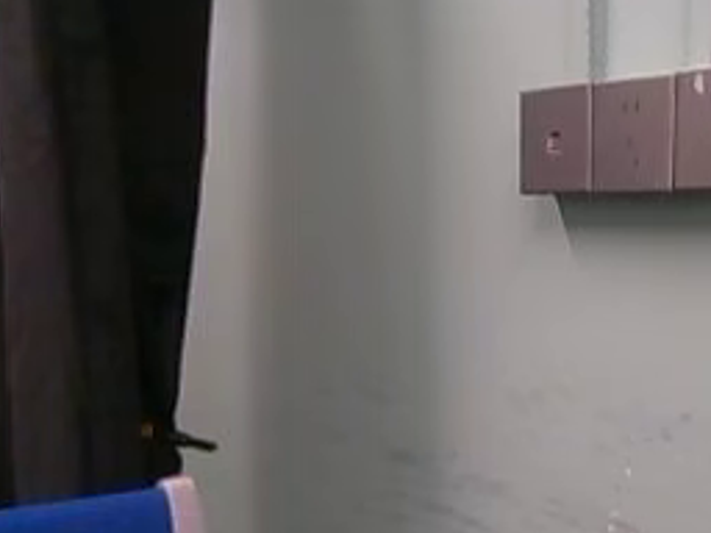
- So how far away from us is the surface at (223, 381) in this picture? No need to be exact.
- 151 centimetres
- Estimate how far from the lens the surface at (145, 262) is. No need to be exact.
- 130 centimetres
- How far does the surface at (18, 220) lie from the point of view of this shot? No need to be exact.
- 103 centimetres
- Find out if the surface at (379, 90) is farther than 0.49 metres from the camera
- Yes
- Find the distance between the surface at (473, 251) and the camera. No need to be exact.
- 105 centimetres
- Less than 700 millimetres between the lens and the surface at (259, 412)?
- No
